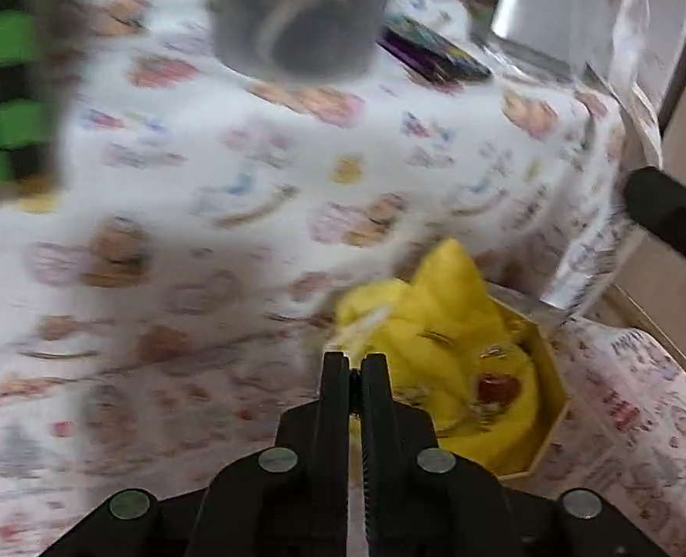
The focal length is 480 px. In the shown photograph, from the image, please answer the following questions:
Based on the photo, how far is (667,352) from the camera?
0.342 meters

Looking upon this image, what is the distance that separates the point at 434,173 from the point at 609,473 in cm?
20.7

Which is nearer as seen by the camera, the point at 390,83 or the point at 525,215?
the point at 390,83

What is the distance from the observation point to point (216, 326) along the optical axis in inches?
9.65

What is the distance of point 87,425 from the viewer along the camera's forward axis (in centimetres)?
20.7

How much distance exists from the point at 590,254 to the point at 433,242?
0.707ft

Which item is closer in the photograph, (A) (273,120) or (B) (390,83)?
(A) (273,120)

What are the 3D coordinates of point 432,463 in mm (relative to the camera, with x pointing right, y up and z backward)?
(16, -33, -79)

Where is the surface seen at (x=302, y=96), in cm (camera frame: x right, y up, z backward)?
(-1.7, 7.4, -18.3)

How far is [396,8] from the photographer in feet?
0.884

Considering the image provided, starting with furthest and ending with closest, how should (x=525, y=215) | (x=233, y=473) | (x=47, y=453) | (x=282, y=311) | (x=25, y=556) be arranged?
(x=525, y=215), (x=282, y=311), (x=47, y=453), (x=25, y=556), (x=233, y=473)

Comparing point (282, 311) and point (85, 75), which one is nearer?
point (85, 75)

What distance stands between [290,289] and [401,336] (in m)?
0.064

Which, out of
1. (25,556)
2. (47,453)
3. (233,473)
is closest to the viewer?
(233,473)

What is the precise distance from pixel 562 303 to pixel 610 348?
0.397ft

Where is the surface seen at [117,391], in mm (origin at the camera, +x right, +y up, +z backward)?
(-117, -61, -223)

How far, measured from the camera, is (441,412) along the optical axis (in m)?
0.238

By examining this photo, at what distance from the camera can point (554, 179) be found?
30.3cm

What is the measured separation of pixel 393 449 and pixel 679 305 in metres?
0.374

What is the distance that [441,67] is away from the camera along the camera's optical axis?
8.63 inches

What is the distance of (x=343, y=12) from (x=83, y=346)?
197mm

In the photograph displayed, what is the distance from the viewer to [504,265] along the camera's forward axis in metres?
0.351

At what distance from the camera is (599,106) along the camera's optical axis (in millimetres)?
265
